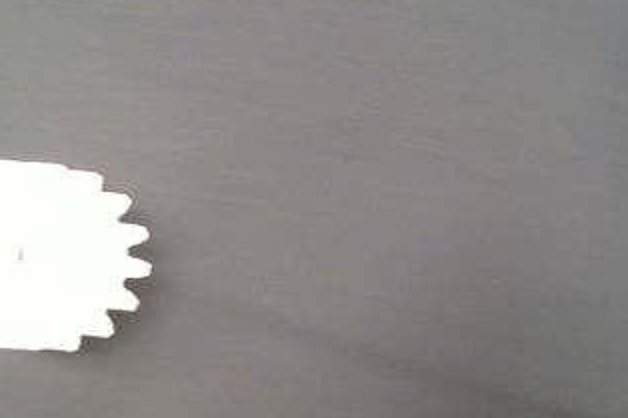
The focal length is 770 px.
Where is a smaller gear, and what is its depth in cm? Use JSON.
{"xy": [21, 263], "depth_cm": 18.1}
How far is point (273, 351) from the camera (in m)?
0.198
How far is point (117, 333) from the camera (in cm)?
19.5
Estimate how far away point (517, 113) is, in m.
0.205
